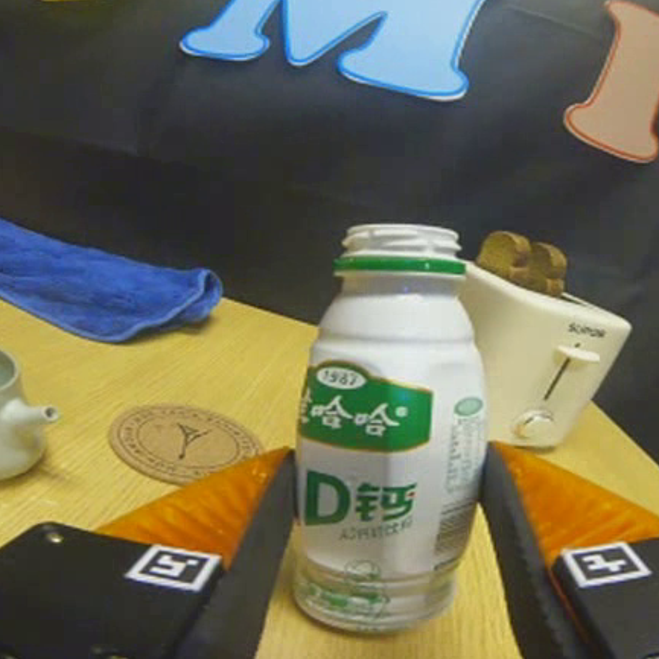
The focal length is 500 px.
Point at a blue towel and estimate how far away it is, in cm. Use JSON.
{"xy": [89, 291], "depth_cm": 41.1}
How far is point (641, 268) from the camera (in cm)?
56.1
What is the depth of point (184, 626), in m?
0.060
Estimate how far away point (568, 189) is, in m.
0.549
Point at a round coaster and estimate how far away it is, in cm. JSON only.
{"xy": [177, 439], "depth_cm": 26.5}
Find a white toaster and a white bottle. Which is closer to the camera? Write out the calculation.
White toaster: at (548, 337), depth ~ 35.7 cm
White bottle: at (393, 385), depth ~ 12.0 cm
Depths: 12.0 < 35.7
Closer: white bottle
